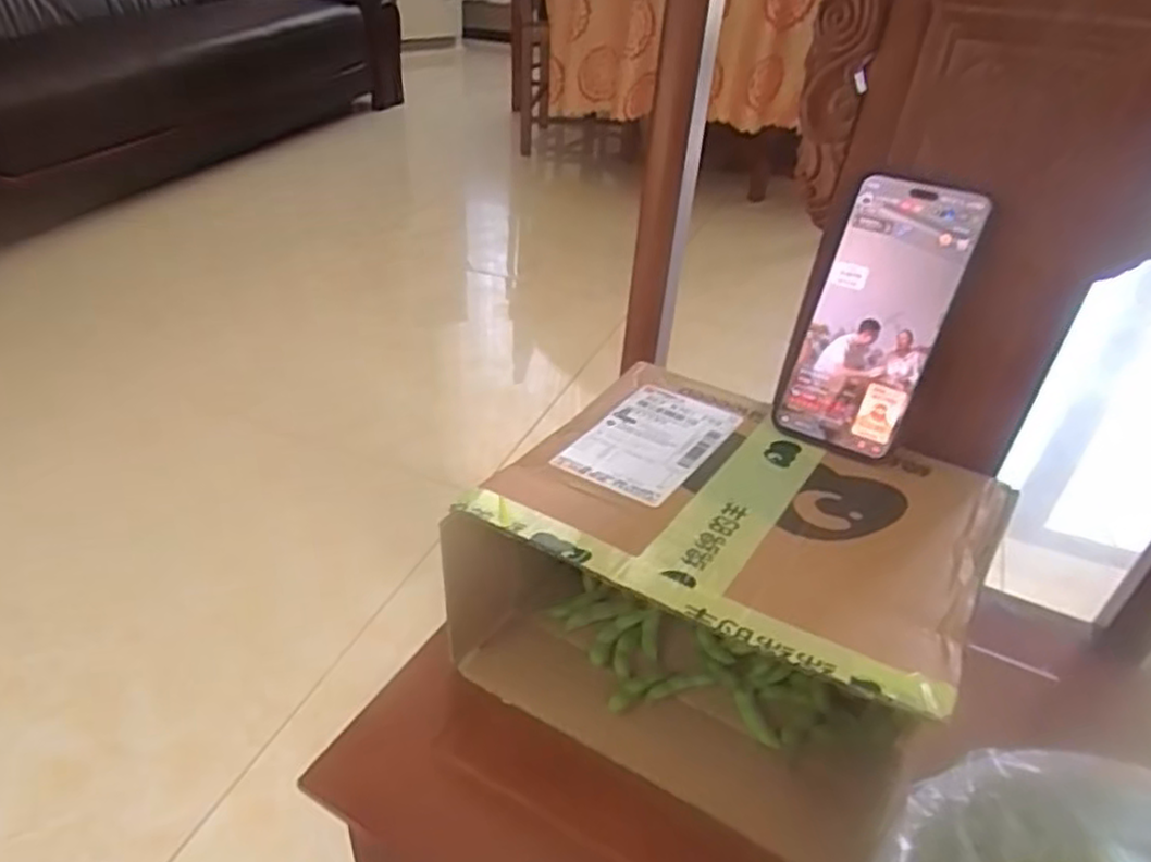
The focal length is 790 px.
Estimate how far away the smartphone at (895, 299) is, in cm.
47.1
